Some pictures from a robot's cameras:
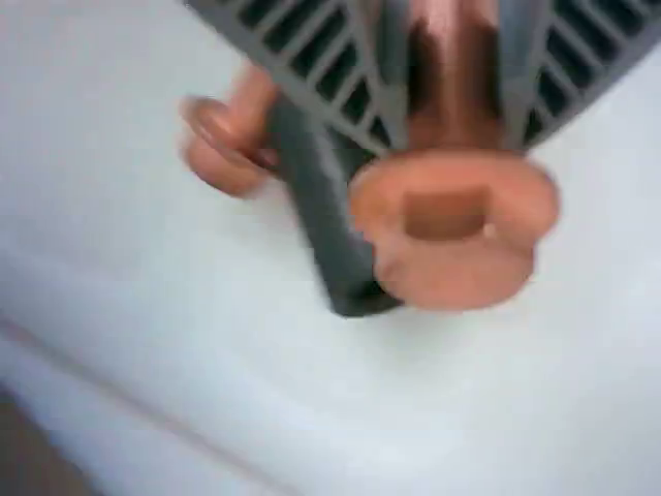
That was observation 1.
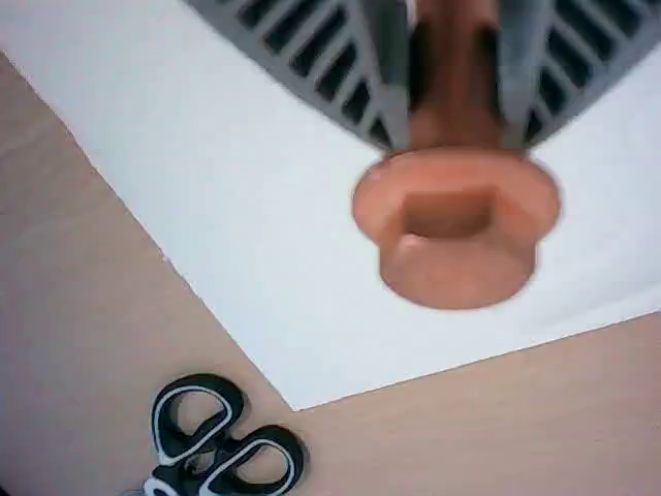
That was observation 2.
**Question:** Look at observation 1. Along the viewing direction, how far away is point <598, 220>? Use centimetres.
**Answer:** 20.8

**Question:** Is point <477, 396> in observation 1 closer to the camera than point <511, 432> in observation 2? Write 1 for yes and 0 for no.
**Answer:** 1

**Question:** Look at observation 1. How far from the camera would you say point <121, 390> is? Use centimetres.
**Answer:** 16.8

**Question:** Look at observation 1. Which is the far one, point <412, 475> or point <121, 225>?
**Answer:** point <412, 475>

